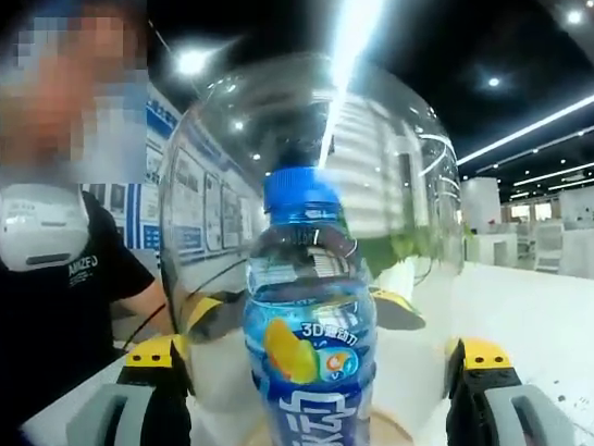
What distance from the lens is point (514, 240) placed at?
9.239 ft

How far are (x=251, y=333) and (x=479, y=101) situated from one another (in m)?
3.66

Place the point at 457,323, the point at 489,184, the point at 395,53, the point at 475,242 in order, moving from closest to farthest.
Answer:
the point at 457,323
the point at 395,53
the point at 475,242
the point at 489,184

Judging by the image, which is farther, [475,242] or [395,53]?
[475,242]

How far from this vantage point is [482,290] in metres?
0.50

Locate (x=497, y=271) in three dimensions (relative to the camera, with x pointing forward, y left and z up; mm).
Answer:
(691, -850, -204)

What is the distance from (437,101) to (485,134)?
1296 mm

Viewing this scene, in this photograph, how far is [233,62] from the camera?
7.068 ft

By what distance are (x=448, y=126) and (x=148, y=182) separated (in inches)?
163.81

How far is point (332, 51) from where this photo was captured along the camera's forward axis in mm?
1966

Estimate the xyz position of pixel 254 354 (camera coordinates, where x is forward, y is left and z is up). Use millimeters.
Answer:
(91, 21, -59)

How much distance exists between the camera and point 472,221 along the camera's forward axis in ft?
14.88

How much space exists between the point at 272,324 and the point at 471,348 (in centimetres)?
8.8

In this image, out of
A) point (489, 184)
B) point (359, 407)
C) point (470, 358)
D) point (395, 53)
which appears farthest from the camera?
point (489, 184)

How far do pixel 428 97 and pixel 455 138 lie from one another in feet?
4.12

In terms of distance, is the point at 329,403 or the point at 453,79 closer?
the point at 329,403

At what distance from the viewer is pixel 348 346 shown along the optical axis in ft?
0.27

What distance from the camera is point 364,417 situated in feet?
0.28

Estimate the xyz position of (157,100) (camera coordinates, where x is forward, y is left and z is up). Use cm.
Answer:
(186.2, 151.2, 129.2)

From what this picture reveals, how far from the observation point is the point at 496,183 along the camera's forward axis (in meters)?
4.20

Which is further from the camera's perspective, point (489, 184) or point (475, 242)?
point (489, 184)

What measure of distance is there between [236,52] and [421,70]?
2.13 meters

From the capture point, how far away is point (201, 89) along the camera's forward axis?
8.280 feet
